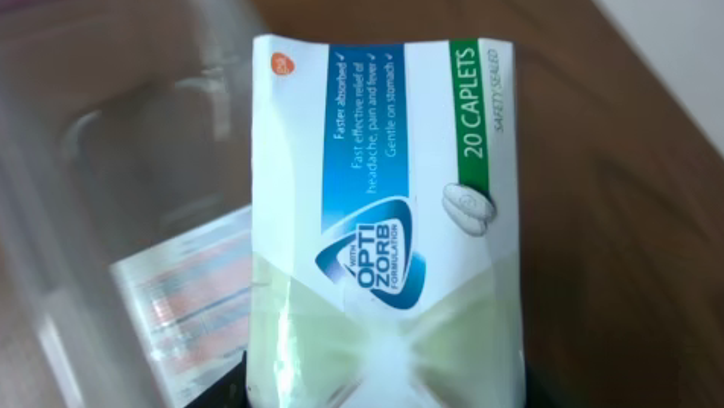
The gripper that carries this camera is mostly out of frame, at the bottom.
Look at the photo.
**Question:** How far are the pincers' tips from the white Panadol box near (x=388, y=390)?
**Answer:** ~0.021 meters

